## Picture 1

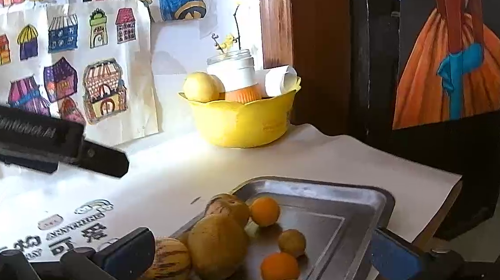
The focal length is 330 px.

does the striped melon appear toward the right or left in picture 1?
left
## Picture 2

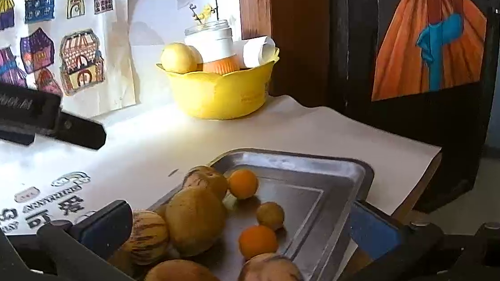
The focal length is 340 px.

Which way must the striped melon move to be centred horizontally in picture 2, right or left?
right
